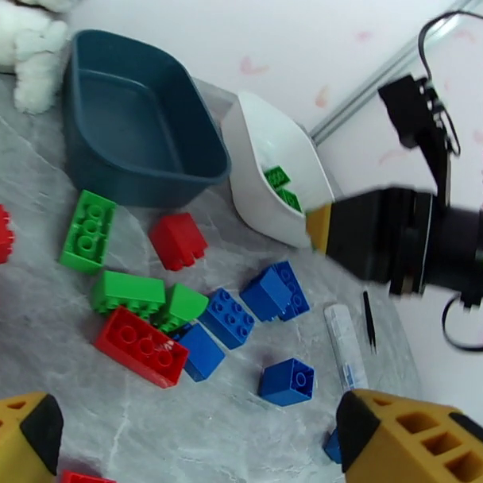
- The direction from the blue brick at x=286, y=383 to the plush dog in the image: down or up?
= up
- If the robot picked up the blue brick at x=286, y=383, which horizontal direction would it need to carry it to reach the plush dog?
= left
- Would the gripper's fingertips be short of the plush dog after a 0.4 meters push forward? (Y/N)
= N
